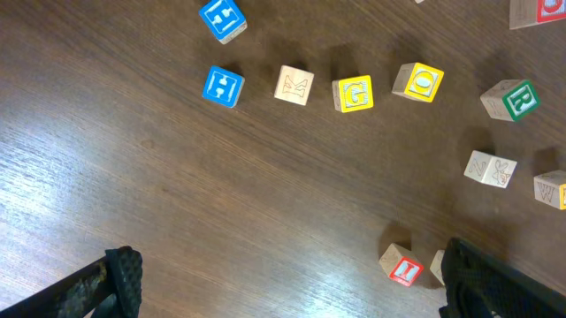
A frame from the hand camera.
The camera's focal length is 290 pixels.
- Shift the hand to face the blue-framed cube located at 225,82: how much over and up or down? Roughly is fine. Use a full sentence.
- Depth aside, aligning with the blue-framed cube located at 225,82 needs a move of 53 mm to the left and 20 mm up.
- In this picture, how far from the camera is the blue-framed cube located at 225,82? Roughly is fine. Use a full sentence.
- From the lens, the blue-framed cube located at 225,82 is about 261 mm away.
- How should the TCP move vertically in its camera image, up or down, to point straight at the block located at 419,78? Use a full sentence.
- In this camera frame, the fingers aim at the block located at 419,78 once they move up.
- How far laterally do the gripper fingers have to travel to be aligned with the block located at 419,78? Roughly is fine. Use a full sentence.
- With respect to the gripper tips, the lateral displacement of the block located at 419,78 is 128 mm to the right.
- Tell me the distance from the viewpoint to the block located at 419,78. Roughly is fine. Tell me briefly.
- The depth of the block located at 419,78 is 269 mm.
